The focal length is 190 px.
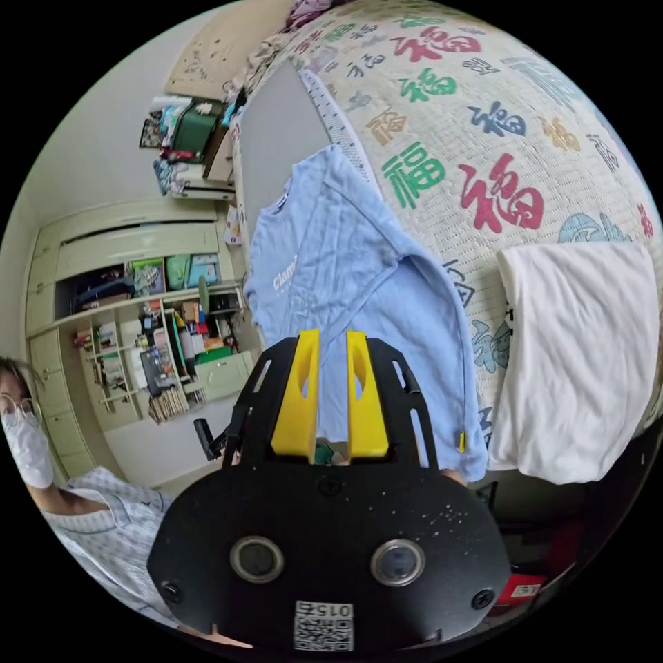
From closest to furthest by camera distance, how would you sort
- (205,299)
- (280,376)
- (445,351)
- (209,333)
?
(280,376), (445,351), (205,299), (209,333)

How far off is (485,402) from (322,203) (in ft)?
1.462

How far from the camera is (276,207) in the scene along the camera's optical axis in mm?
451

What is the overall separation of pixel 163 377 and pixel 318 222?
222.7cm

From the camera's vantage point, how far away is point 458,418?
0.806ft

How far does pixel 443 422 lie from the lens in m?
0.263

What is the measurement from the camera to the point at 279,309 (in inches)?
20.75

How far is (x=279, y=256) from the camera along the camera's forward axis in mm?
484

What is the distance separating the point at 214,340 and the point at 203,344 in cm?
14.6

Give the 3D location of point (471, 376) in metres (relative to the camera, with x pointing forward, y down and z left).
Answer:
(0.225, 0.055, -0.189)

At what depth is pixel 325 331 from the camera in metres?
0.400

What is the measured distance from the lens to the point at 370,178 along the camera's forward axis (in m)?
0.257

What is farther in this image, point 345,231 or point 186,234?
point 186,234

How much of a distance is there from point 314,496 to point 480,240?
283 millimetres

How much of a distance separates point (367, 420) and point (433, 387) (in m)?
0.248

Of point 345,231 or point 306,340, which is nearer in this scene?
point 306,340

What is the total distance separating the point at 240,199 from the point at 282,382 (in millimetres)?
871

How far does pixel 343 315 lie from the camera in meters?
0.358

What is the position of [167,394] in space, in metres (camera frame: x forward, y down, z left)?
(1.471, 0.581, 1.666)

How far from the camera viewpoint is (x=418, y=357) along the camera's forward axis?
27.6 centimetres

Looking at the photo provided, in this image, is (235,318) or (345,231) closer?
(345,231)

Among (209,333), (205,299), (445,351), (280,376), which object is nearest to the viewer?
(280,376)

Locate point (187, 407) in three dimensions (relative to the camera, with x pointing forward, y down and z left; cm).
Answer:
(160.0, 73.7, 151.9)
